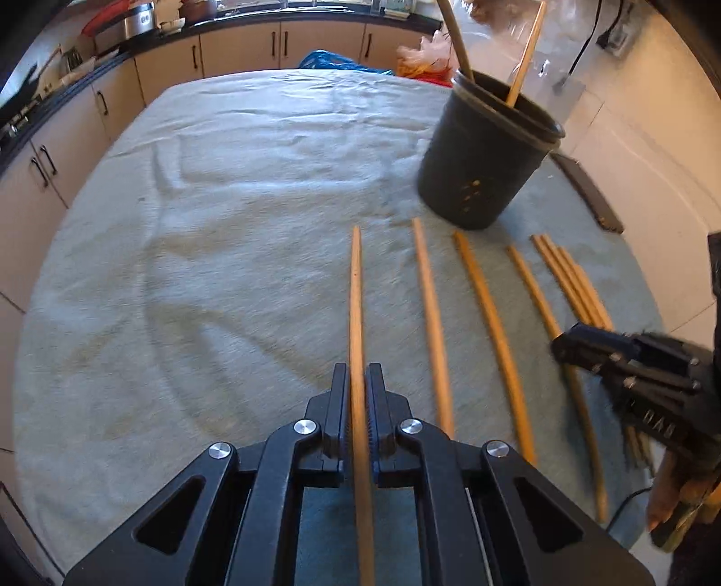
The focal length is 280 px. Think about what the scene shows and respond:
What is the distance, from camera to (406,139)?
9.47 inches

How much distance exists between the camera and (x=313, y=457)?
6.8 centimetres

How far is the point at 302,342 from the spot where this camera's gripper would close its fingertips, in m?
0.031

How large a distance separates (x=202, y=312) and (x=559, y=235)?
12.12 inches

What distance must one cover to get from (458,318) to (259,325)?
11.1 cm

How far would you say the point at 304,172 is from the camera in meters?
0.193

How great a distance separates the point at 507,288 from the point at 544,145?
10.0cm

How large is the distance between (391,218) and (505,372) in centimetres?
12.2

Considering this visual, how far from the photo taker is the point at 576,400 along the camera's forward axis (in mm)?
140

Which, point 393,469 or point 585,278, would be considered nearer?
point 393,469

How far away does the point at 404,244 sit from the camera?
17.3cm

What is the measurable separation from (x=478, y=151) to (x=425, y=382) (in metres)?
0.136

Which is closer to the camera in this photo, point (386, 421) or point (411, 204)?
point (386, 421)

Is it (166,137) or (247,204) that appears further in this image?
(166,137)

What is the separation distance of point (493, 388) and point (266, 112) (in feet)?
1.066

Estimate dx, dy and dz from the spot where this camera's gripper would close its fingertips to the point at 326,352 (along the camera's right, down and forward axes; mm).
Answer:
(-15, -10, 3)

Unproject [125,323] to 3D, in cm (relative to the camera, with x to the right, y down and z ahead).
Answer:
(-13.4, 1.3, 11.7)

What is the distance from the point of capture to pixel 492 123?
11.7cm

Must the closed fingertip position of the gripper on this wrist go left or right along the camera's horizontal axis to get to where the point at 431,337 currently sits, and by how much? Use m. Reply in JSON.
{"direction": "right", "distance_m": 0.039}

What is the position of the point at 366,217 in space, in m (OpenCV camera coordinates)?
(0.005, -0.055, 0.179)

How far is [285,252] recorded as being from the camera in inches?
6.14

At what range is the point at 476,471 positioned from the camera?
6.0 centimetres

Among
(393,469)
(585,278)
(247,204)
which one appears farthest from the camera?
(585,278)

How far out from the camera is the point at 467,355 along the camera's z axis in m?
0.145

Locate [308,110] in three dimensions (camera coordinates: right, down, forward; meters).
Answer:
(-0.054, -0.208, 0.247)

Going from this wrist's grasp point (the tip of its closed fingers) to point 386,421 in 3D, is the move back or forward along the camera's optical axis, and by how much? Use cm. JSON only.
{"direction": "back", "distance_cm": 5.0}

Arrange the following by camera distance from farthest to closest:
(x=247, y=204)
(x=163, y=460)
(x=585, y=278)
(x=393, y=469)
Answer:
(x=585, y=278) > (x=247, y=204) > (x=163, y=460) > (x=393, y=469)
